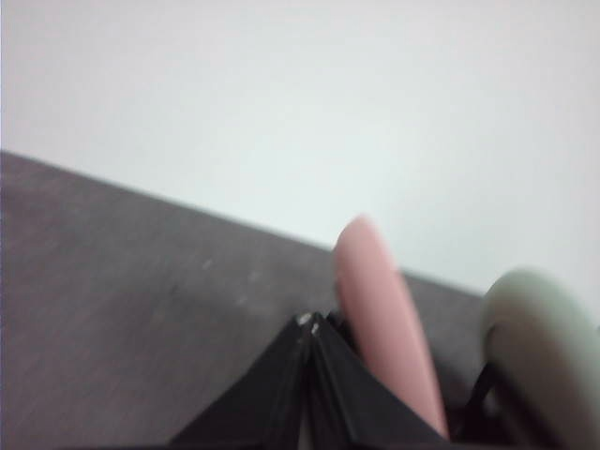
- L/R of the green plate at pixel (544, 348) w.r.t. gripper: right
- the green plate at pixel (544, 348) distance along gripper axis (m): 0.158
- finger alignment to the pink plate at pixel (384, 328) (m; positive means left and down): [-0.037, +0.051]
